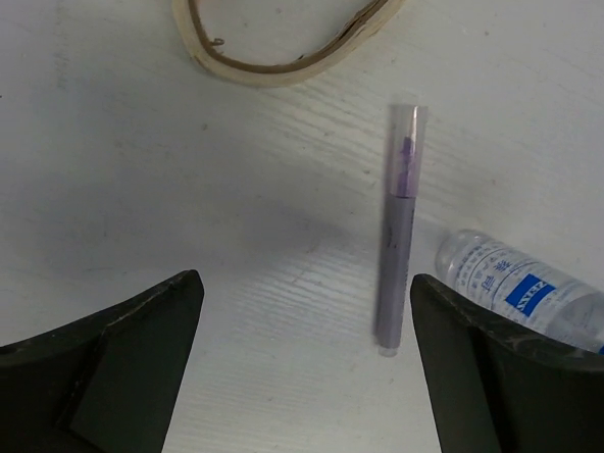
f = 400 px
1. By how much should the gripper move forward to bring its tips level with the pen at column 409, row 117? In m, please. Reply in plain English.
Measured along the approach axis, the fingertips are short of the pen at column 409, row 117 by 0.071 metres.
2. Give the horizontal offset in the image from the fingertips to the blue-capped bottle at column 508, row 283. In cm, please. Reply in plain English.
I need to move sideways to line up with the blue-capped bottle at column 508, row 283, and the move is 7.7 centimetres right.
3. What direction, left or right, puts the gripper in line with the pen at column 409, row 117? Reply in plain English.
Aligning the TCP with the pen at column 409, row 117 requires a shift to the right.
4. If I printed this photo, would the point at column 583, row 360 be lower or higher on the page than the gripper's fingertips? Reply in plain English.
The point at column 583, row 360 is lower in the photo.
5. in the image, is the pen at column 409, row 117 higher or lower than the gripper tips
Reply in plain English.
The pen at column 409, row 117 is higher in the image.
